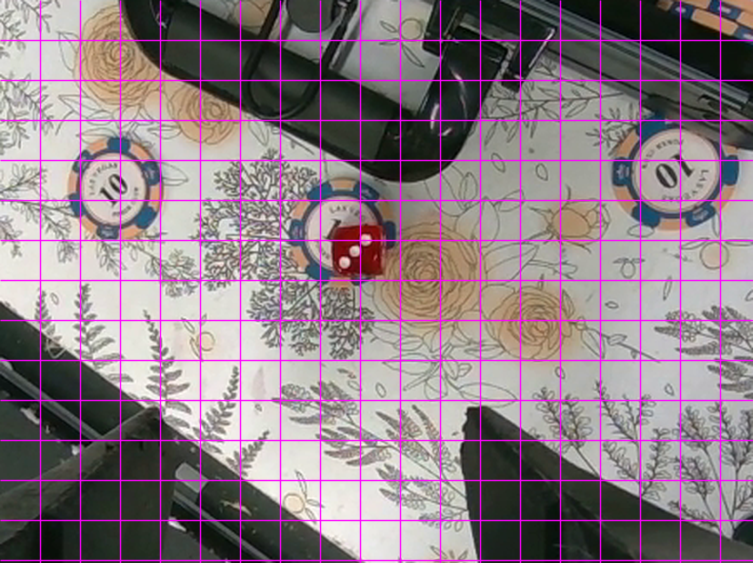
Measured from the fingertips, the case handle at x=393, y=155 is thirteen centimetres away.
